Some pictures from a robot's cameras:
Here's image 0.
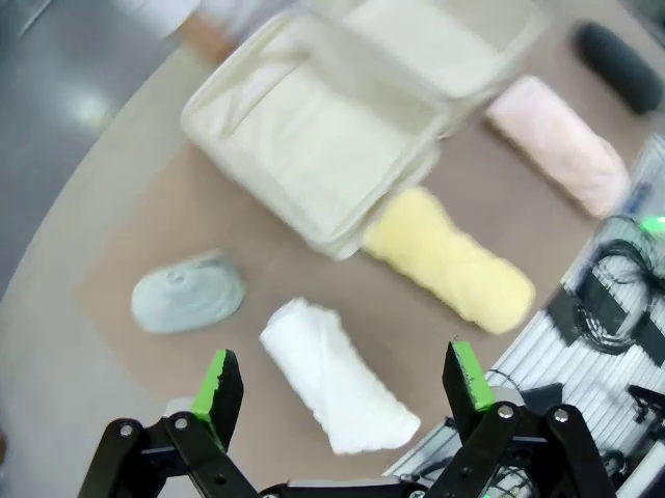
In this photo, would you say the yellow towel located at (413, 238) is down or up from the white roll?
up
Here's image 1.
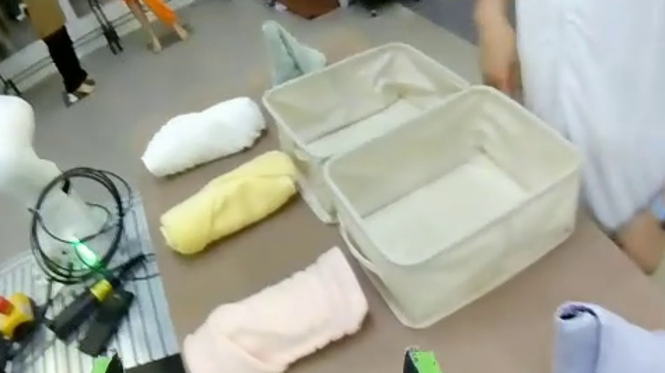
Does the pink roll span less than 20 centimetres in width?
yes
